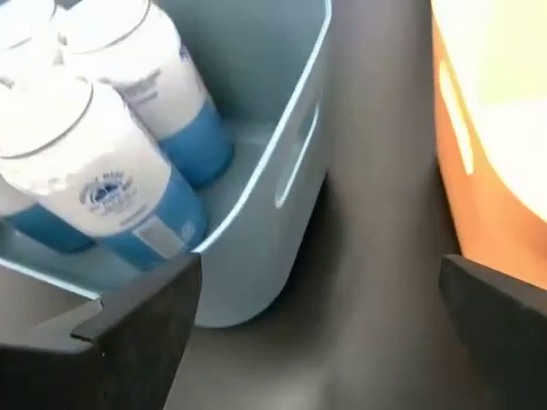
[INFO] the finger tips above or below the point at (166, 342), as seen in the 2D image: Above.
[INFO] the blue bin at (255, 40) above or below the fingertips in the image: Above.
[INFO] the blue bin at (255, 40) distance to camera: 23.0 cm.
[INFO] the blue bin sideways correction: Left: 3.1 cm.
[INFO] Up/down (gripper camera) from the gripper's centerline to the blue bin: Up.
